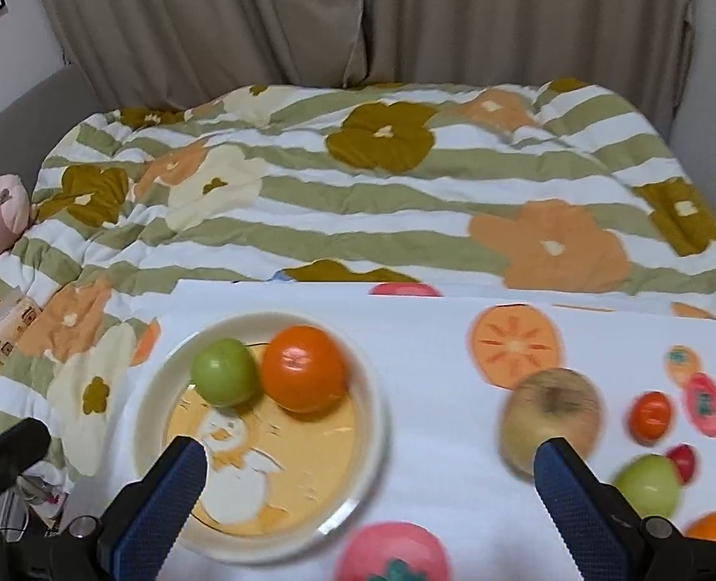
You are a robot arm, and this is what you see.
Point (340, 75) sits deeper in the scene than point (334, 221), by thirty-one centimetres.
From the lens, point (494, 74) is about one hundred eight centimetres away.
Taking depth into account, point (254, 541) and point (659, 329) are thirty-nine centimetres apart.
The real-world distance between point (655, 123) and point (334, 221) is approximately one hundred sixteen centimetres.
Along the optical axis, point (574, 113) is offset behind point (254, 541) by sixty-four centimetres.
